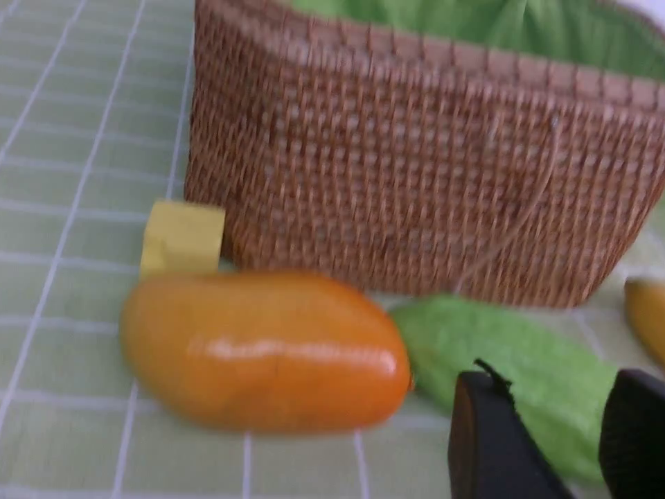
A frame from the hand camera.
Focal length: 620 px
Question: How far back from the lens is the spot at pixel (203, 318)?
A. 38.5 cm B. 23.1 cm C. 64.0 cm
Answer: B

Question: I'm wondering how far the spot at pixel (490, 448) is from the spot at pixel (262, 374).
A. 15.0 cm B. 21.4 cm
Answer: A

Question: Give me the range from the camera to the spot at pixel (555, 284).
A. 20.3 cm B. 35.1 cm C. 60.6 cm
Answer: B

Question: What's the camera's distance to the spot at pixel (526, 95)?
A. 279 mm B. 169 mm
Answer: A

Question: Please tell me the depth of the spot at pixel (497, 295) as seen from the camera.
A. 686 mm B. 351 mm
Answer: B

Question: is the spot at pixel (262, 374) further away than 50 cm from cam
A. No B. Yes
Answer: A

